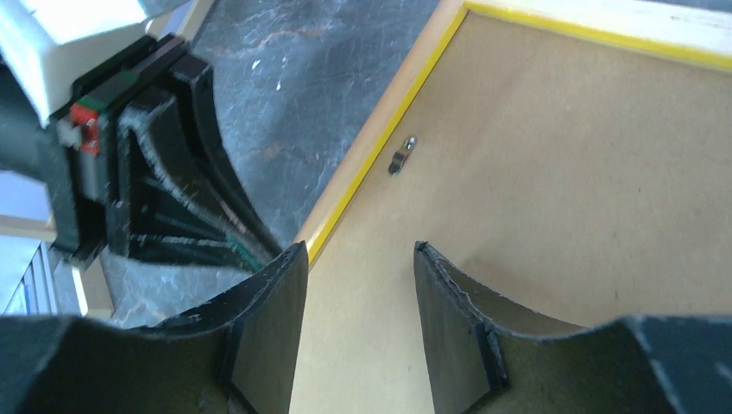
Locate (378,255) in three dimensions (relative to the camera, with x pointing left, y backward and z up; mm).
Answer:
(-8, -204, -26)

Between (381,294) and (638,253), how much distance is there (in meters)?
0.114

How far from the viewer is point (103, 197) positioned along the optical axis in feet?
0.501

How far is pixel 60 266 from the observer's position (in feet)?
1.595

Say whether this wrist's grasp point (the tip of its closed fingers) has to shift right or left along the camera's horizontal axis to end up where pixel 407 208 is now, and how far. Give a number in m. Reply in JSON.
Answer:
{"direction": "right", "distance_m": 0.025}

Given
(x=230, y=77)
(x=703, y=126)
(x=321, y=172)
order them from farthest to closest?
(x=230, y=77), (x=321, y=172), (x=703, y=126)

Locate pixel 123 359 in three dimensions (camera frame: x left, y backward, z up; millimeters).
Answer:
(26, -40, -16)

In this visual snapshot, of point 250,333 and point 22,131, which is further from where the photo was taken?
point 22,131

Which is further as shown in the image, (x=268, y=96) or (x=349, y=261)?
(x=268, y=96)

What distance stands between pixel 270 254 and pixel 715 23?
218 millimetres

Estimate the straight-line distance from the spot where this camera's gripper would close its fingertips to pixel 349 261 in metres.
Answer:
0.065

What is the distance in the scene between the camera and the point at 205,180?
0.176 metres

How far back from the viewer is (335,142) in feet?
0.817

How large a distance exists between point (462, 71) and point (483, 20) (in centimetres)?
2.9

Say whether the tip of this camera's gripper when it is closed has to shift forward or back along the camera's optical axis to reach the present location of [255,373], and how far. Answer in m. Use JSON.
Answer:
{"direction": "back", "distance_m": 0.073}

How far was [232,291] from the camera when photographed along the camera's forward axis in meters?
0.095

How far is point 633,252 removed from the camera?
5.60 inches

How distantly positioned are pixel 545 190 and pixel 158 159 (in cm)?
16.2

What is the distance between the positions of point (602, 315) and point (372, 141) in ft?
0.446

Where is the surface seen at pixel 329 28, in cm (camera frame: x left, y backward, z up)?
(2.6, -28.1, 13.6)

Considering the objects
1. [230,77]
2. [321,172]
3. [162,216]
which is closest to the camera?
[162,216]

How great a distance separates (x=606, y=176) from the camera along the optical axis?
154 mm

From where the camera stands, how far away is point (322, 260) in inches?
8.71

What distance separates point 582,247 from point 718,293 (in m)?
0.043

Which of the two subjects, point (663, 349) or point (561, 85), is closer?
point (663, 349)

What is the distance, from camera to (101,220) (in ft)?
0.581

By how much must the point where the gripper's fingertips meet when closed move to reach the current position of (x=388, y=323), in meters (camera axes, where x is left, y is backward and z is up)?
(-0.014, -0.041, -0.042)
